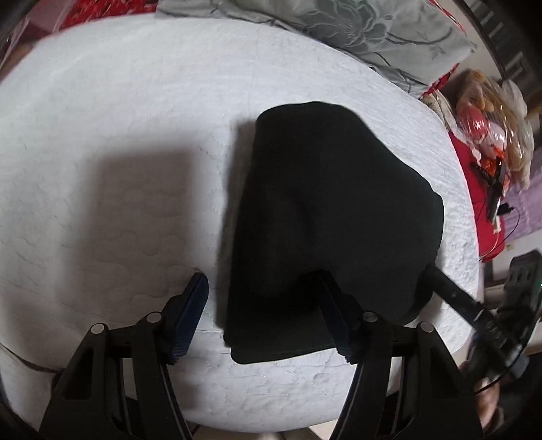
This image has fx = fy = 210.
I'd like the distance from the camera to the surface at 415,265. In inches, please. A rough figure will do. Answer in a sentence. From the lens, the surface at 415,265 is about 6 inches away.
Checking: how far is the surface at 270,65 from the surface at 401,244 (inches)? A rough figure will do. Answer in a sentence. From the surface at 270,65 to the surface at 401,244 it is 9 inches.
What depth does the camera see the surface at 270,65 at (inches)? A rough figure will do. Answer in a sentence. Measured from the camera, the surface at 270,65 is 8 inches away.
